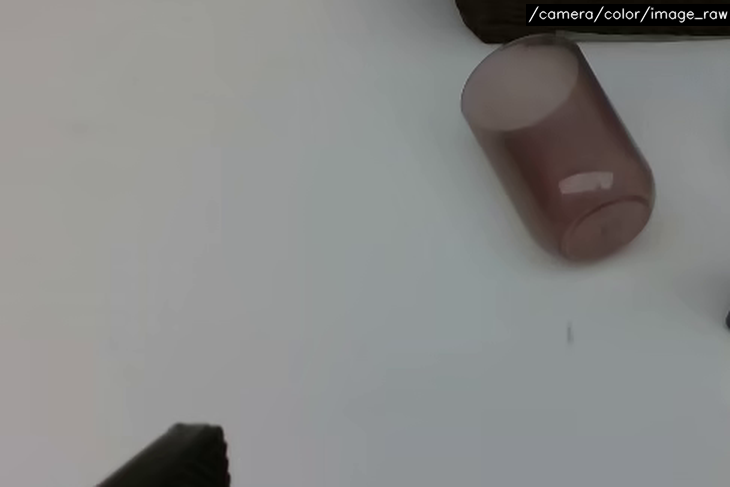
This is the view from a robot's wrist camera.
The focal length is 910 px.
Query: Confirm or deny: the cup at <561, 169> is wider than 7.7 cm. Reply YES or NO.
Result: NO
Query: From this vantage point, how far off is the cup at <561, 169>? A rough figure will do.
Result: about 40 cm
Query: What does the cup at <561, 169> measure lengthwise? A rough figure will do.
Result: about 11 cm
